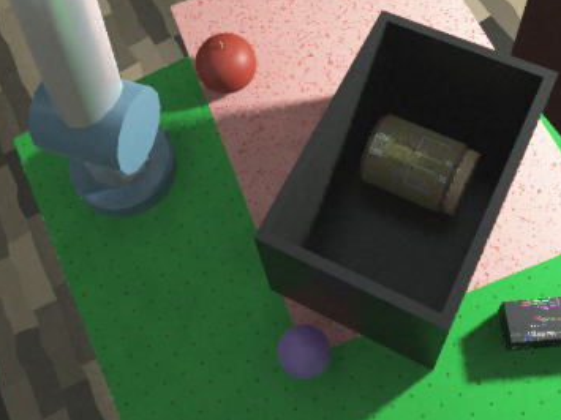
[request] Calculate the distance from the jar at column 417, row 165 to the spot at column 35, row 138.
[1] 42 cm [2] 79 cm [3] 148 cm
[reply] [1]
[request] What distance is the spot at column 489, row 19 from the camera at?
[1] 131 cm [2] 194 cm
[reply] [2]
[request] Which is nearer to us in this shot, the spot at column 252, row 285 or the spot at column 277, row 261?
[1] the spot at column 277, row 261 [2] the spot at column 252, row 285
[reply] [1]
